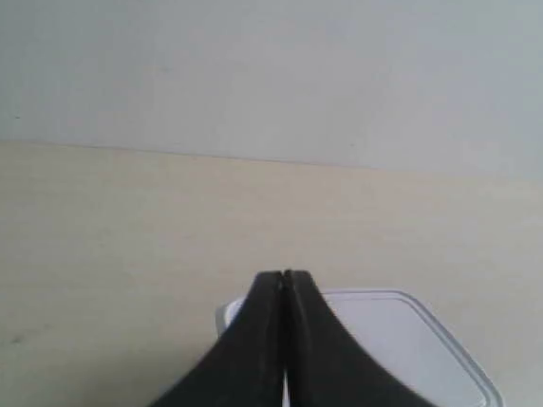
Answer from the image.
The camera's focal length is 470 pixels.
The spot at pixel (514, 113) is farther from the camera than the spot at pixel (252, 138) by one hundred thirty-three millimetres.
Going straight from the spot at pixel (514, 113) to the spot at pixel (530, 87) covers fifty-one millimetres.
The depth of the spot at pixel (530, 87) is eight hundred twenty-seven millimetres.
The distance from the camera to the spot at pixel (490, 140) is eight hundred seventy-three millimetres.
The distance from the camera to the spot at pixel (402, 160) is eight hundred thirty-eight millimetres.
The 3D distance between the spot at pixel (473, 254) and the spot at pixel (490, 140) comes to three hundred twenty-seven millimetres.
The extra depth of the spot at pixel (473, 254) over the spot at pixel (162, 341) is two hundred sixty-seven millimetres.
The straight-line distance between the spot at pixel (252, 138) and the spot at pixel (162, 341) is four hundred four millimetres.
